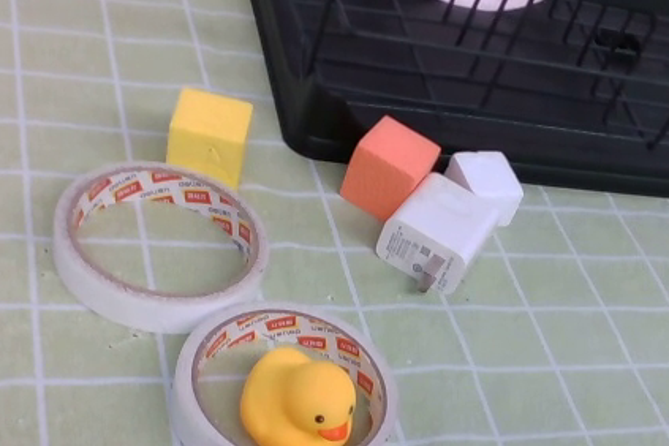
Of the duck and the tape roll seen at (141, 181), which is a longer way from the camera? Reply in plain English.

The tape roll lies farther out.

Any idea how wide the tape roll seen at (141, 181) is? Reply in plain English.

91 millimetres or so.

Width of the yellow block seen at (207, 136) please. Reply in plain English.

33 millimetres wide.

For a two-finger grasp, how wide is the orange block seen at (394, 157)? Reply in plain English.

Probably around 37 millimetres.

